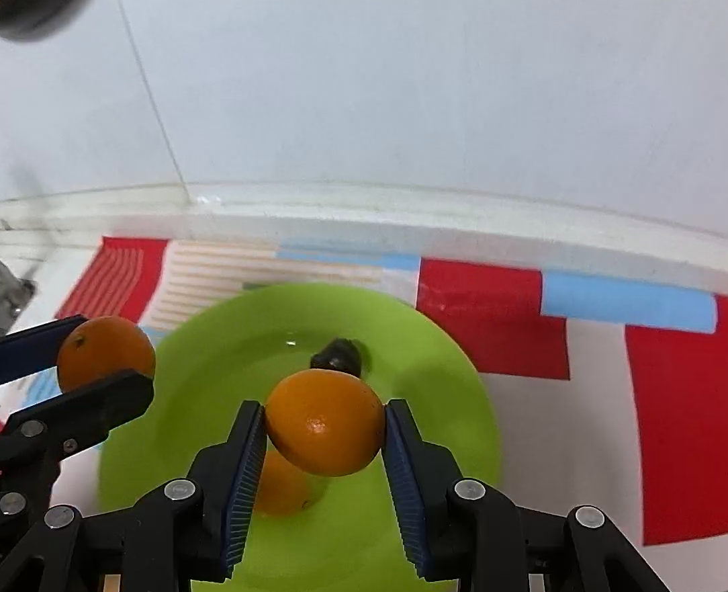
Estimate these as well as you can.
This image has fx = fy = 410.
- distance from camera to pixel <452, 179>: 25.6 centimetres
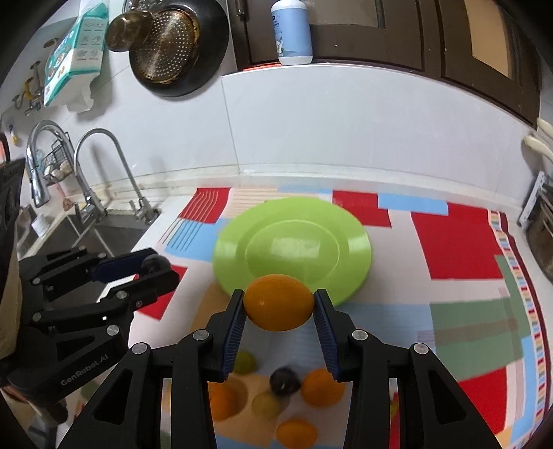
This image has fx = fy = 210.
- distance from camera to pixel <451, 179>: 31.0 centimetres
